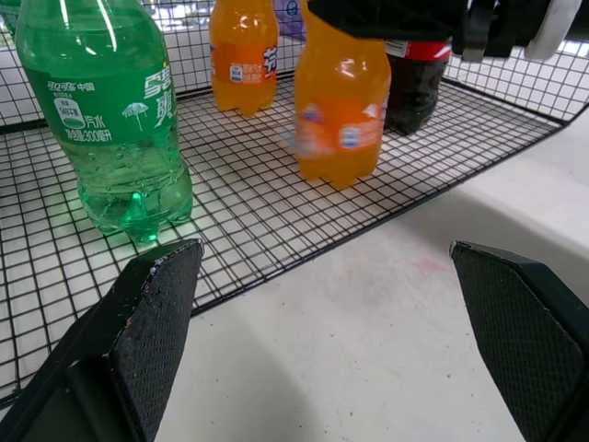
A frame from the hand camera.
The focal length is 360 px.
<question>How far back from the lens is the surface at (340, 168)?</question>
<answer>Approx. 10.2 inches.</answer>
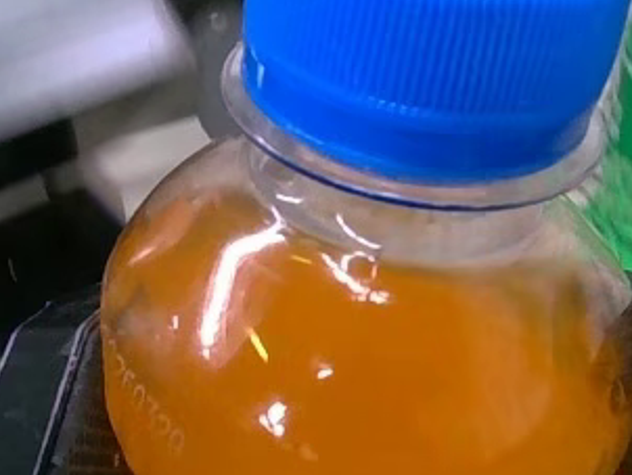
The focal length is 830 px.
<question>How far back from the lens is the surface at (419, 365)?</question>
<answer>Approx. 2.7 inches.</answer>
